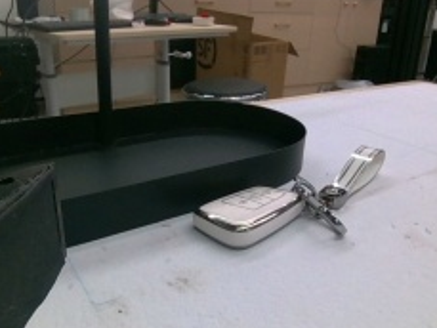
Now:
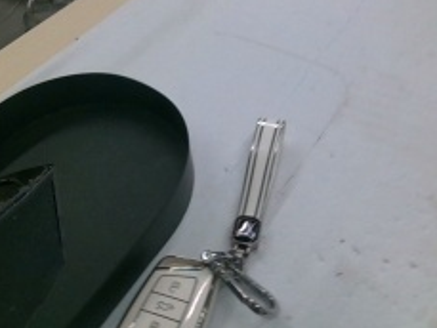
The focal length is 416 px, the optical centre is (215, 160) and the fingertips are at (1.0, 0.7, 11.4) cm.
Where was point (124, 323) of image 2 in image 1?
[221, 197]
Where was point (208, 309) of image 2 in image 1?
[288, 210]
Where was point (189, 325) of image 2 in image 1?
[271, 207]
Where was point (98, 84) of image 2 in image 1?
[244, 114]
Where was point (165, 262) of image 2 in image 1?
[262, 185]
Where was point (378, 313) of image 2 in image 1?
out of view
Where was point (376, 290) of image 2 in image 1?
out of view
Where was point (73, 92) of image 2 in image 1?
[224, 119]
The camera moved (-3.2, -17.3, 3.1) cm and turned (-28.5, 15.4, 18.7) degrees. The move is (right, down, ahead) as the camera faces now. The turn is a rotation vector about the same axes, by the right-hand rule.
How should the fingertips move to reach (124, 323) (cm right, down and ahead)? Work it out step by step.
Same point in image 1: (221, 197)
Lens distortion: small
Corrected for the turn = (221, 197) rotated by (28.5, -15.4, -18.7) degrees = (78, -4)
Parallax in y = -4 − 323 = -327 px
Pixels from centre = -4 − 160 = -164 px
Depth = (focal length × move down − pixels from centre × move ahead) / parallax = (416 × (-17.3) − (-164) × 3.1) / (-327) = (-7196.8 − (-508.4)) / (-327) = -6688.4 / (-327) = 20.5 cm
Right of the camera = (x − centre x) × depth / focal length = (124 − 215) × 20.5 / 416 = -4.5 cm
Down from the camera = (y − centre y) × depth / focal length = (323 − 160) × 20.5 / 416 = 8.0 cm
Offset = (right, down, depth) − fingertips = (-4.5, 8.0, 20.5) − (1.0, 0.7, 11.4) = (-5.5, 7.3, 9.1) cm
Between the fingers? no
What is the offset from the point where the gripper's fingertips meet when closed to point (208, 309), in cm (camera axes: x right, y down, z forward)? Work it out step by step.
Same point in image 1: (288, 210)
Lens distortion: small
Corrected for the turn = (288, 210) rotated by (28.5, -15.4, -18.7) degrees = (153, -11)
Parallax in y = -11 − 309 = -320 px
Pixels from centre = -11 − 160 = -171 px
Depth = (focal length × move down − pixels from centre × move ahead) / parallax = (416 × (-17.3) − (-171) × 3.1) / (-320) = (-7196.8 − (-530.1)) / (-320) = -6666.7 / (-320) = 20.8 cm
Right of the camera = (x − centre x) × depth / focal length = (208 − 215) × 20.8 / 416 = -0.3 cm
Down from the camera = (y − centre y) × depth / focal length = (309 − 160) × 20.8 / 416 = 7.5 cm
Offset = (right, down, depth) − fingertips = (-0.3, 7.5, 20.8) − (1.0, 0.7, 11.4) = (-1.3, 6.8, 9.4) cm
Between the fingers? no
